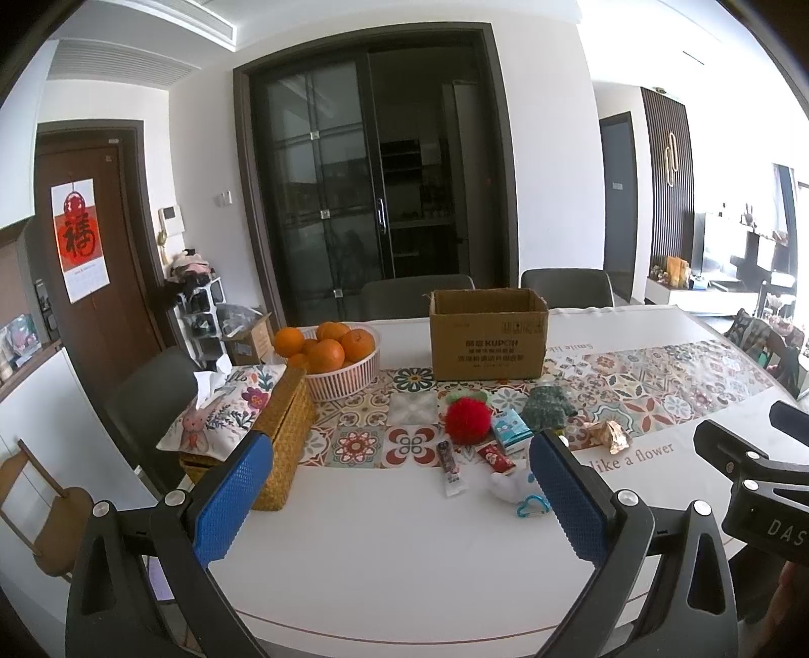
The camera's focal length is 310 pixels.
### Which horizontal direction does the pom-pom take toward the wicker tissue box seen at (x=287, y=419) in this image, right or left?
Left.

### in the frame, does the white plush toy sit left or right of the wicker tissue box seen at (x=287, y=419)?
Right.

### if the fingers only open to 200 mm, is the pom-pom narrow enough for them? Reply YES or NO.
YES.

